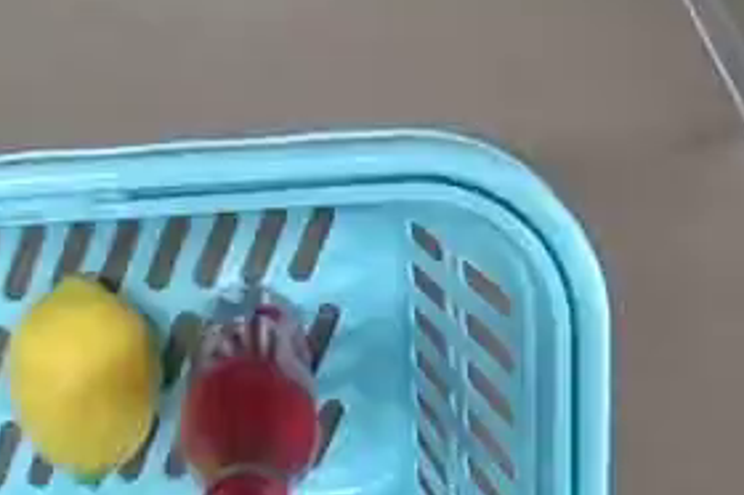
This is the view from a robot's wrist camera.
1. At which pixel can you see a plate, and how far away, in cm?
There isn't a plate in this view.
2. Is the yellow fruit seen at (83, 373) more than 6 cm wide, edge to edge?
yes
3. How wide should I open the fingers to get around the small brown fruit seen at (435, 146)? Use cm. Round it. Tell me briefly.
I can't answer that: there isn't a small brown fruit in the photo.
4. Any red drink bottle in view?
yes
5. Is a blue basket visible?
yes
